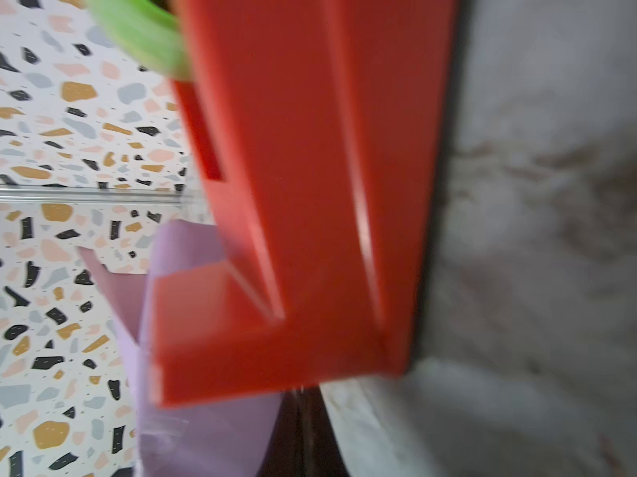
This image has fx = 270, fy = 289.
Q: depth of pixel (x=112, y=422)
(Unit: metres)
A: Around 0.635 m.
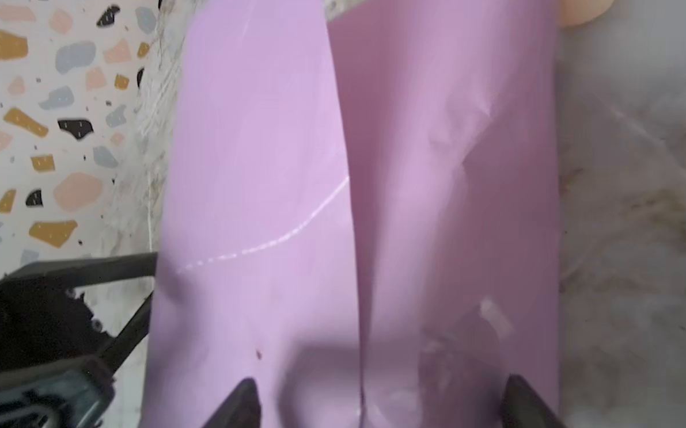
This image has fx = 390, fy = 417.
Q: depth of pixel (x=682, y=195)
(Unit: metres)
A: Around 0.106 m.
